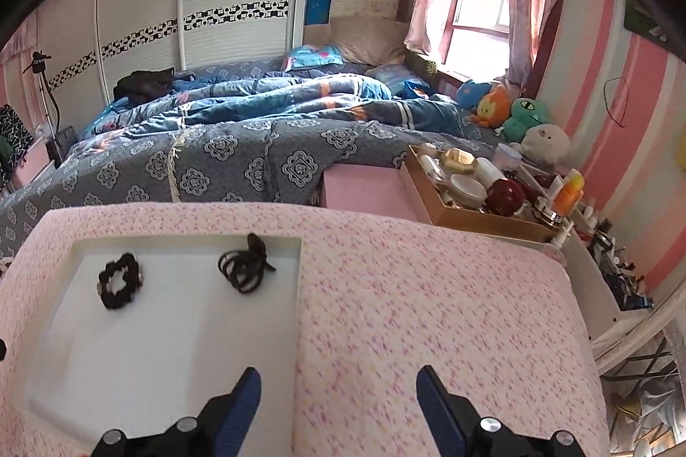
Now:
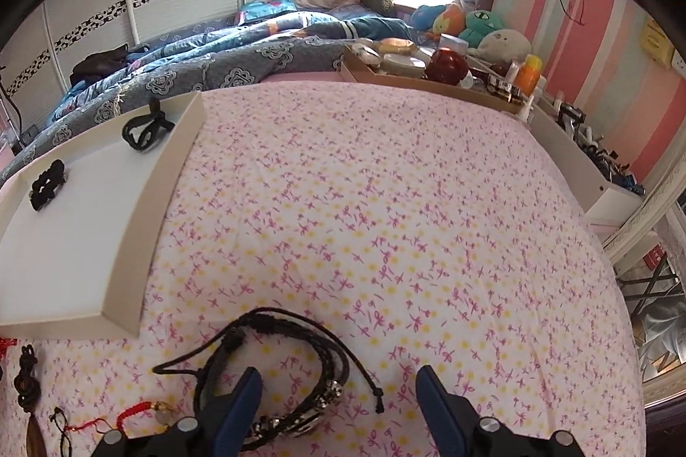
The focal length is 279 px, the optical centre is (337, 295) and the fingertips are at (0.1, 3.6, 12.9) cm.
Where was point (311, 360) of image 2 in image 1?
out of view
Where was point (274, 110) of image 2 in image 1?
[370, 268]
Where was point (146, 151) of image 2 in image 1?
[249, 296]
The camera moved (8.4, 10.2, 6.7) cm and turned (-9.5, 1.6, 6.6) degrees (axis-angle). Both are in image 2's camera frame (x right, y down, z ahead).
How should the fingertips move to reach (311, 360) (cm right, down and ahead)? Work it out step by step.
Match in image 1: out of view, so can't triangulate
Estimated depth ~ 13.0 cm
Right of the camera = (x - centre x) * depth / focal length = (311 - 337) * 13.0 / 279 = -1.2 cm
Down from the camera = (y - centre y) * depth / focal length = (360 - 295) * 13.0 / 279 = 3.0 cm
From the fingertips = (right, down, depth) - fingertips = (-1.2, 3.0, 13.0) - (0.1, 3.6, 12.9) = (-1.3, -0.6, 0.1) cm
Is that point where the fingertips would close? yes
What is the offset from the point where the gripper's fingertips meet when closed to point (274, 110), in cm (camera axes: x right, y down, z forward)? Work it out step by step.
Match in image 1: (370, 268)
Lens distortion: too large to triangulate
Estimated depth ~ 22.8 cm
Right of the camera ~ -6.3 cm
Down from the camera ~ -18.5 cm
From the fingertips = (right, down, depth) - fingertips = (-6.3, -18.5, 22.8) - (0.1, 3.6, 12.9) = (-6.4, -22.1, 9.9) cm
Is that point where the fingertips would close? no
